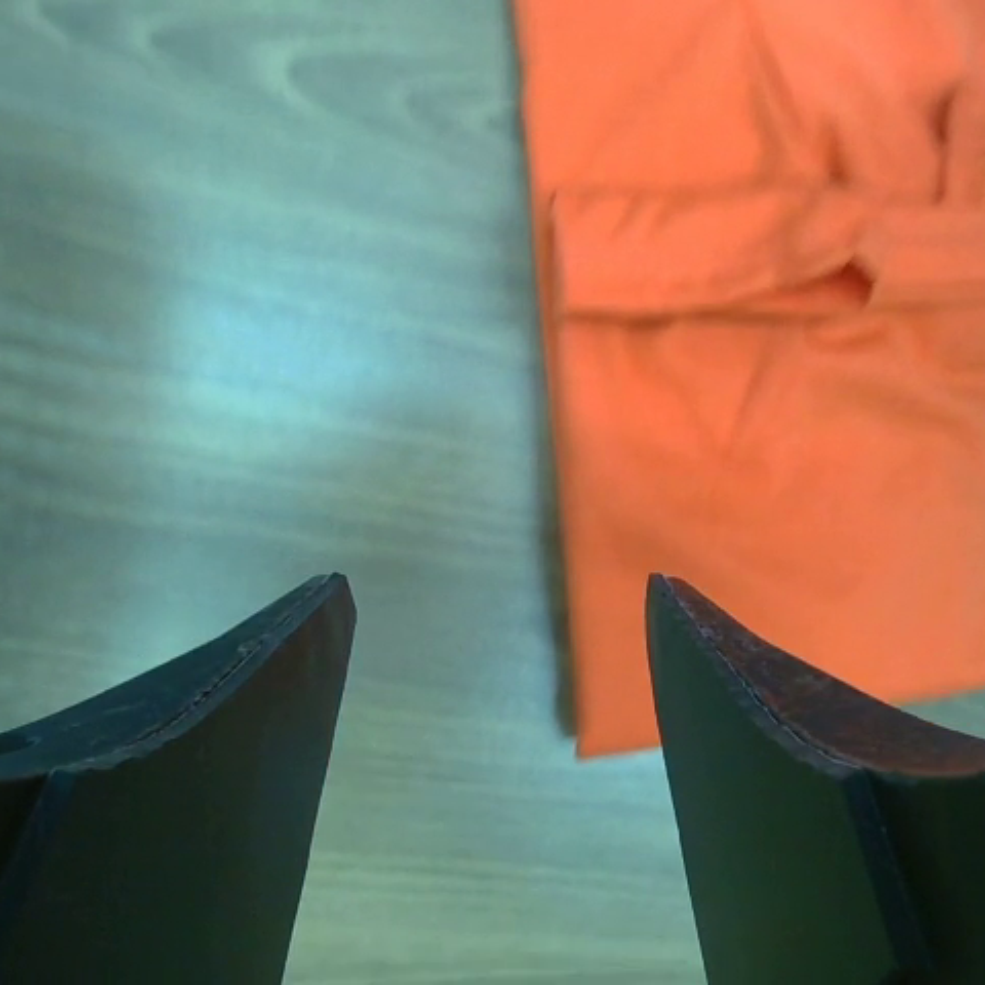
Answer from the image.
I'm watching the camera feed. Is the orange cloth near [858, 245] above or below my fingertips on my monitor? above
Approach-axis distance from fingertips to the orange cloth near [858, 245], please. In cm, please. 12.9 cm
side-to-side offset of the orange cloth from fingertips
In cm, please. right: 10.5 cm
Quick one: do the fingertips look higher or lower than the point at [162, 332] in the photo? lower
